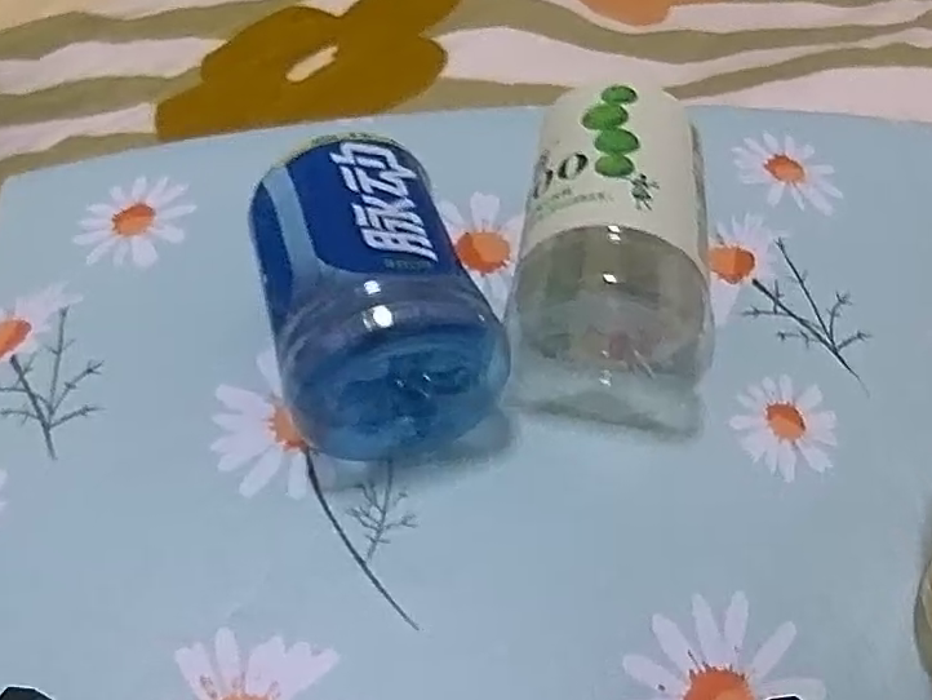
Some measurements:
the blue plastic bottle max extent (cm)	10.7
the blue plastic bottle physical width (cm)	5.8
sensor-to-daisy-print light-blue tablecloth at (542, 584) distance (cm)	22.9
